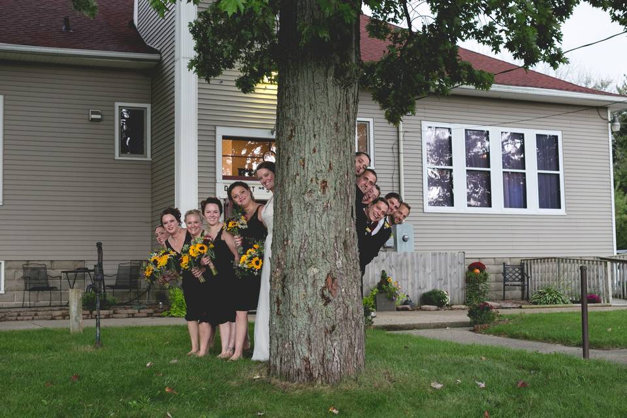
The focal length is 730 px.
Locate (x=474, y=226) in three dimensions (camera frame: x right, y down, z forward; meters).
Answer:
(3.94, 0.42, 17.86)

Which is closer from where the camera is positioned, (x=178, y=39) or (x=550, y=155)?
(x=178, y=39)

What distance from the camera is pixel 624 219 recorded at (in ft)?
125

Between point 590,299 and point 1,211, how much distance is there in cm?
1296

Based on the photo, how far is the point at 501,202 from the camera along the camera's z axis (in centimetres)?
1814

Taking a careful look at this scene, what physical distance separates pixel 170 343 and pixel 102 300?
564cm

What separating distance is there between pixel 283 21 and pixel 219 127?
27.9ft

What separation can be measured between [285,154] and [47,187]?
1022cm

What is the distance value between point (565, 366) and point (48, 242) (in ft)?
37.2

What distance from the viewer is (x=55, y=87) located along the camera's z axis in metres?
15.3

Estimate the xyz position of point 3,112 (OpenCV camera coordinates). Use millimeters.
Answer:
(-6354, -1975, 14945)

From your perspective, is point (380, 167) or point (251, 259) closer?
point (251, 259)

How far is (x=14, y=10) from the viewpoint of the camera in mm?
16922

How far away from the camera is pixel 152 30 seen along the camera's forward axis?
54.1ft

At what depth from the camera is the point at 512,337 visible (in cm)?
1042

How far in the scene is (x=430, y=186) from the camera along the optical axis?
57.8ft

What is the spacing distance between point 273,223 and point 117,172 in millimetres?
9941

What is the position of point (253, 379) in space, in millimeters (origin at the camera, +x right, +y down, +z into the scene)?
(-519, 1484, 6332)

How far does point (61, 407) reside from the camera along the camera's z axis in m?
5.39

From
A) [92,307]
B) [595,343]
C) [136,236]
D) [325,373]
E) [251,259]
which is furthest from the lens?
[136,236]

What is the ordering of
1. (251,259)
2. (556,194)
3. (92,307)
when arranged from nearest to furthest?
1. (251,259)
2. (92,307)
3. (556,194)

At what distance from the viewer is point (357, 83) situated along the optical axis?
664 cm

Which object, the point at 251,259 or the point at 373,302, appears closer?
the point at 251,259
